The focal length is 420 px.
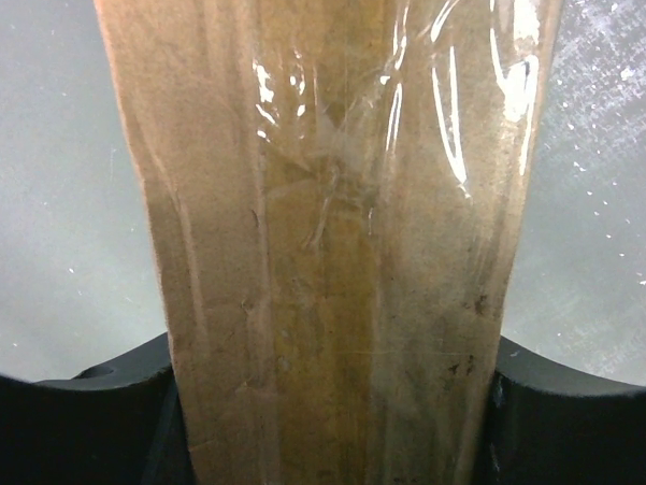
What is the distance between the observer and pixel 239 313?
0.07m

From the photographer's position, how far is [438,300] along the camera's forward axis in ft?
0.21

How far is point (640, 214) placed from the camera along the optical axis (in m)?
0.22

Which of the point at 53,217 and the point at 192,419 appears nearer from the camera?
the point at 192,419

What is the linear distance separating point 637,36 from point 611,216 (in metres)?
0.09

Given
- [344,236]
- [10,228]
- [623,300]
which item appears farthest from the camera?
[10,228]

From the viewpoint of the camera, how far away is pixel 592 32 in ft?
0.63

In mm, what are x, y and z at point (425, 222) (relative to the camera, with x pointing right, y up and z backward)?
(15, 3, -62)

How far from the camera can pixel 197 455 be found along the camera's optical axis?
7.9 centimetres

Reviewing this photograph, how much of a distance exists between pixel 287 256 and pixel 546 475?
0.05m

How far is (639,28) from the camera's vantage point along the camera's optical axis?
0.620ft

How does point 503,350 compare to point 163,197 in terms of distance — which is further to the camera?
point 503,350

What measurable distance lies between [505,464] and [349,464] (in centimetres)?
2.6

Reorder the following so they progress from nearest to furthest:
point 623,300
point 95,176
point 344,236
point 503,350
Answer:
1. point 344,236
2. point 503,350
3. point 623,300
4. point 95,176

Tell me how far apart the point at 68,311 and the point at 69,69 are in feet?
0.60

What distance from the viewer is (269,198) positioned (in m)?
0.06

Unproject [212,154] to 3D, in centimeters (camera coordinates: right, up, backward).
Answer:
(-1.6, 1.3, -6.1)

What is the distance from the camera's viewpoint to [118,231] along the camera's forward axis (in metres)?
0.29

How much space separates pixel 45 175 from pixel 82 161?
0.03 meters

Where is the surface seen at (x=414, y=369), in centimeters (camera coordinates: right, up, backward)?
(1.5, -2.1, -6.8)

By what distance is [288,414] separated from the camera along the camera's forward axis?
7.2 cm

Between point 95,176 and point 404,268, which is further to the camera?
point 95,176

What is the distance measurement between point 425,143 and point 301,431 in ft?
0.17
